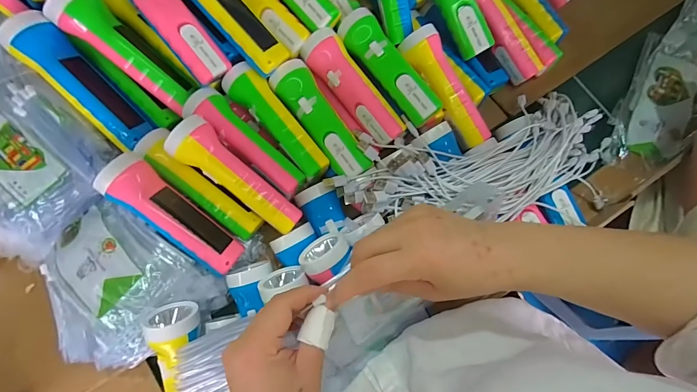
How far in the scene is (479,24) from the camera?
433 mm

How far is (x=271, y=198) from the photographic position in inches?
15.18

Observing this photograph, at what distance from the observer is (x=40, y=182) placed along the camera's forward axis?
1.246 ft

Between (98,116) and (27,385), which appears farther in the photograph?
(27,385)

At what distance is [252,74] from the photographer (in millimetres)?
413

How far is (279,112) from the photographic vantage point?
41.3 centimetres

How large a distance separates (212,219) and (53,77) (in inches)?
8.56

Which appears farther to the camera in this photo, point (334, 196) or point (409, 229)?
point (334, 196)

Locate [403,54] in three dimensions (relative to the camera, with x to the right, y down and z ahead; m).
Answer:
(0.070, -0.179, 0.440)

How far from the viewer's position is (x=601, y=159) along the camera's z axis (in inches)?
19.03

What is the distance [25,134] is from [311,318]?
380 mm

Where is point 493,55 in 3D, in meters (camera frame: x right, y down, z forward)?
(0.201, -0.193, 0.479)

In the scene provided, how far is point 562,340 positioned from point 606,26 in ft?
1.549

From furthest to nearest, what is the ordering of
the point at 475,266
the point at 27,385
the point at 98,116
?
1. the point at 27,385
2. the point at 98,116
3. the point at 475,266

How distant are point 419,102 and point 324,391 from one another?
1.117 ft

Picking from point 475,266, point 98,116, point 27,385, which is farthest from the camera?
point 27,385

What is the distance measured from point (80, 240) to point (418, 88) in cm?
42.2

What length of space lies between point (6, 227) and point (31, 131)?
109 mm

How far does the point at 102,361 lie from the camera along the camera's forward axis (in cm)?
38.8

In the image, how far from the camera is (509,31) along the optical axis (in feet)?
1.504

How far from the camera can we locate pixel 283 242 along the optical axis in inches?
16.16

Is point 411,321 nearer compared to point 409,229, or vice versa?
point 409,229

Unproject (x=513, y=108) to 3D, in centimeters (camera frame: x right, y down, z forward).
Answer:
(23.1, -12.3, 48.7)
